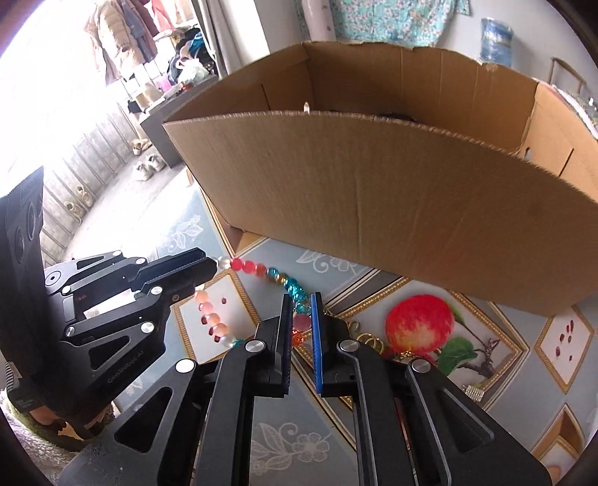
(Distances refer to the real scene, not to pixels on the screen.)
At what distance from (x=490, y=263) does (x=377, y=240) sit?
0.266 feet

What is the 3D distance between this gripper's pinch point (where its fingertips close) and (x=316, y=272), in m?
0.070

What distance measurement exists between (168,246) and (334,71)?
1.021 feet

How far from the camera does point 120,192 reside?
1425 mm

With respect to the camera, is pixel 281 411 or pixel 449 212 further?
pixel 281 411

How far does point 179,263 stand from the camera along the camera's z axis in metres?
0.158

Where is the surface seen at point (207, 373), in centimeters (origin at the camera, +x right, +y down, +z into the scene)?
(-3.5, 4.6, 6.8)

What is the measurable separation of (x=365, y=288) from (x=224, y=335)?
0.400 ft

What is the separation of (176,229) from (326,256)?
197 millimetres

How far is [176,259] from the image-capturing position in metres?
0.158

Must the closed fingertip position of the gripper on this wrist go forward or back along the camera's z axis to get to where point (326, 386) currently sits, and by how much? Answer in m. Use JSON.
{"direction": "back", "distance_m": 0.062}

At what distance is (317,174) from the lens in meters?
0.114

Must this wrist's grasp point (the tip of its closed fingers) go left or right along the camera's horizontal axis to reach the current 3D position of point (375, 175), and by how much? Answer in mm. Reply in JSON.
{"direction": "right", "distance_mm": 31}

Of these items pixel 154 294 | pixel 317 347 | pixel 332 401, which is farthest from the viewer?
pixel 332 401

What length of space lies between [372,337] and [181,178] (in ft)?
1.159

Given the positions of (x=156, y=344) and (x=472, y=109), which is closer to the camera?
(x=156, y=344)

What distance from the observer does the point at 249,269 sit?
7.57 inches

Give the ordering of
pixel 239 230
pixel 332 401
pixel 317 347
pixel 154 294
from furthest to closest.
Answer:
pixel 239 230 > pixel 332 401 > pixel 154 294 > pixel 317 347

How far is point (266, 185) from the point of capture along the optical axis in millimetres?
142

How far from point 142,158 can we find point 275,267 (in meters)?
2.197

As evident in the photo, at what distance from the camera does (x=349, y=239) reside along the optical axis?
16.4cm

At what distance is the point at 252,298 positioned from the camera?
0.629 feet

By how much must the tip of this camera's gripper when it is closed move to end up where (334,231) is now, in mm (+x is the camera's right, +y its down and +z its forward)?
(19, -47, 32)

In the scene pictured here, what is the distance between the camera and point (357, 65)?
21.9cm

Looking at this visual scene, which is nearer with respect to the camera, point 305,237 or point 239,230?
point 305,237

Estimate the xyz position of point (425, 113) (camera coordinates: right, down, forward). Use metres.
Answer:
(0.159, -0.176, 0.238)

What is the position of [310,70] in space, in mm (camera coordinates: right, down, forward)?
(7, -236, 244)
